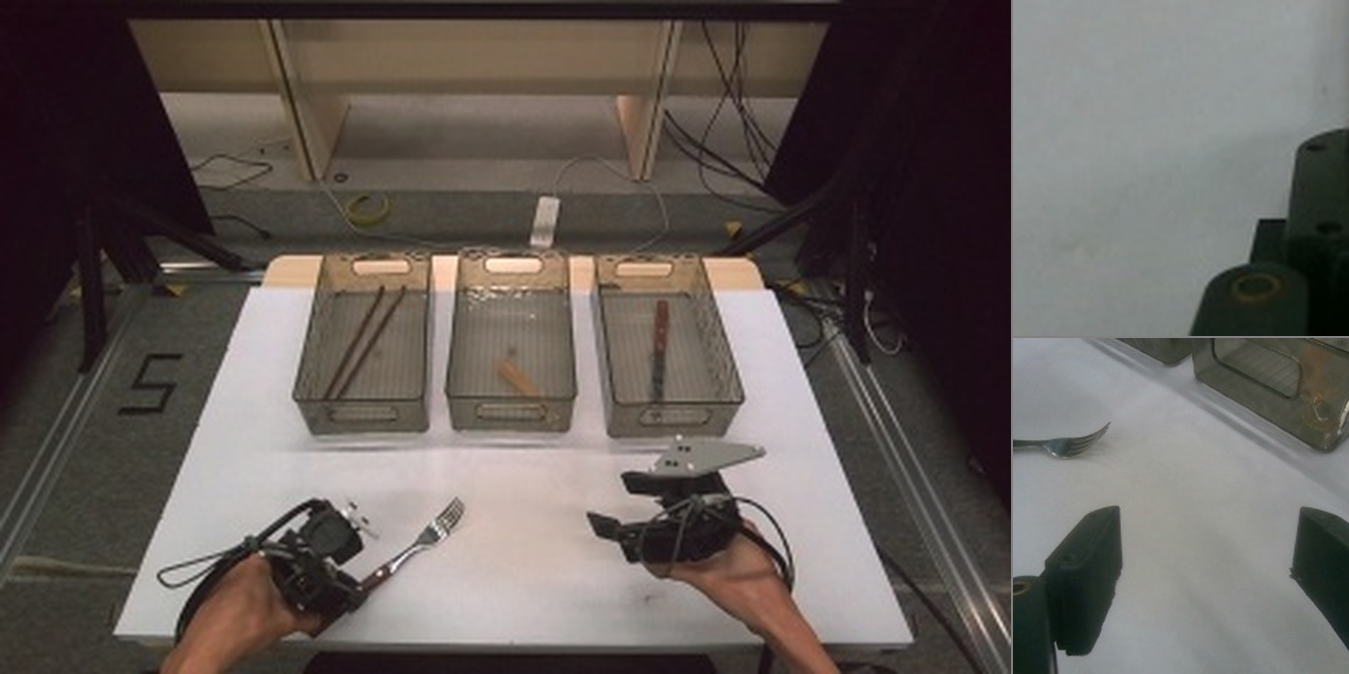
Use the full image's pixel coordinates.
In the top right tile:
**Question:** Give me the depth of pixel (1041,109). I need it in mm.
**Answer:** The depth is 115 mm.

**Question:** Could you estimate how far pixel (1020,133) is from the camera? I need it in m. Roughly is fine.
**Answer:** Roughly 0.12 m.

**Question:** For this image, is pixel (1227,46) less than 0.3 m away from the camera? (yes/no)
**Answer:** Yes

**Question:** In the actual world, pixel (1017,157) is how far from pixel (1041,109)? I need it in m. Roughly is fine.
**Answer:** Looks like 0.01 m.

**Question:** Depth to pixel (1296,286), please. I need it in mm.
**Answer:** Maybe 64 mm.

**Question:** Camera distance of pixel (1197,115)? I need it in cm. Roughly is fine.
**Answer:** Around 11 cm.

